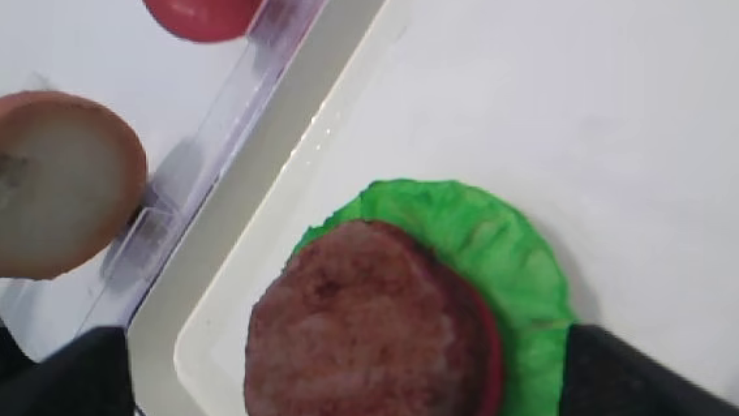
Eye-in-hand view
Input: Tell me the sideways offset of the dark brown meat patty near (365, 350) relative to the end effector. Tell me briefly.
Output: About 0.6 cm right.
Input: how far in front of the tool tip is the dark brown meat patty near (365, 350), along the approach
Tell me briefly.
Output: Approximately 6.6 cm.
